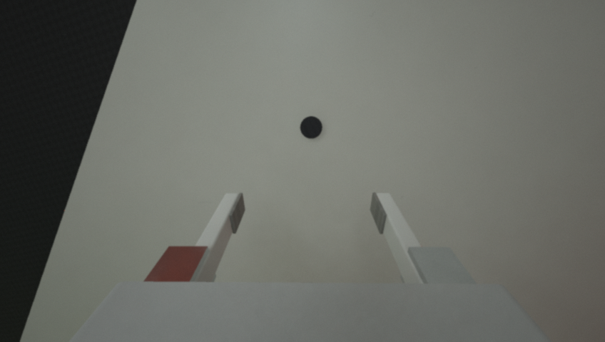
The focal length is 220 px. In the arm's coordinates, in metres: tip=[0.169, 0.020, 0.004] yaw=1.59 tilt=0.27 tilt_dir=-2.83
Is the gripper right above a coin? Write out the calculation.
Coin: pixel (311, 127)
Spot straight below the gripper: (312, 178)
Offset right in the picture: about -0.001 m
Offset up in the picture: about 0.055 m
Picture right, in the arm's axes = (cos(yaw), sin(yaw)) = (cos(1.59), sin(1.59)) = (-0.019, 1.000)
Picture up, in the arm's axes = (-sin(yaw), cos(yaw)) = (-1.000, -0.019)
Move = offset right * picture right + offset up * picture up = -0.001 * (-0.019, 1.000) + 0.055 * (-1.000, -0.019) = (-0.055, -0.002) m
Target = tip + move = (0.169, 0.020) + (-0.055, -0.002) = (0.114, 0.018) m
Distance to move = sqrt((-0.055)^2 + (-0.002)^2) = 0.055 m
Lined up (within 0.02 m)? 0.055 >= 0.02, so no
